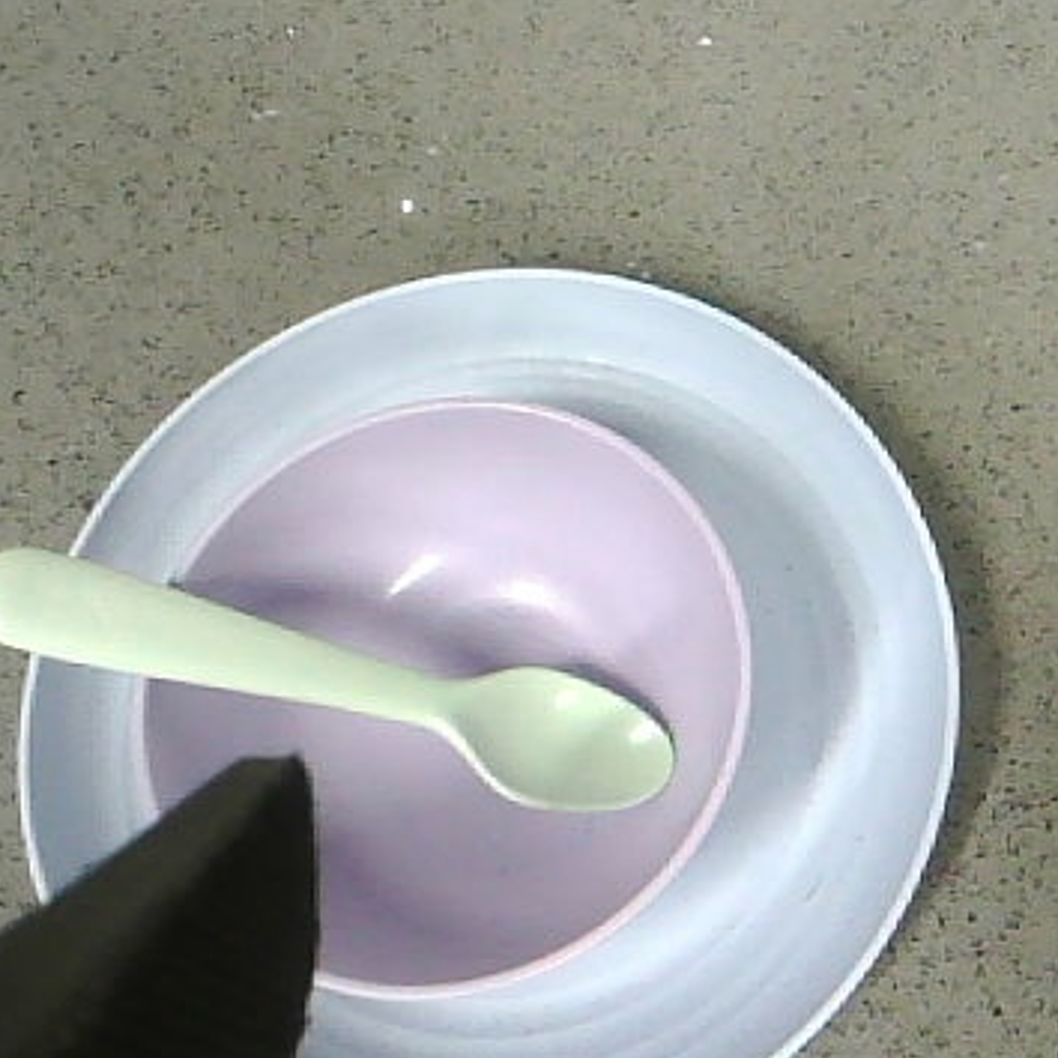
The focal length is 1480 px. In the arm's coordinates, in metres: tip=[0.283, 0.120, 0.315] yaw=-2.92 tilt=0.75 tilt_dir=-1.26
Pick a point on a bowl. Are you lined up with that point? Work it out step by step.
Bowl: at (452, 539)
Spot straight below the gripper: (794, 1007)
Error right in the image ~ -0.087 m
Error up in the image ~ 0.112 m
Image right, in the arm's axes = (cos(yaw), sin(yaw)) = (cos(-2.92), sin(-2.92)) = (-0.976, -0.220)
Image up, in the arm's axes = (-sin(yaw), cos(yaw)) = (0.220, -0.976)
Move = error right * image right + error up * image up = -0.087 * (-0.976, -0.220) + 0.112 * (0.220, -0.976) = (0.110, -0.090) m
Target = tip + move = (0.283, 0.120) + (0.110, -0.090) = (0.393, 0.030) m
Distance to move = sqrt(0.110**2 + (-0.090)**2) = 0.142 m
Lined up (within 0.02 m)? 0.142 >= 0.02, so no
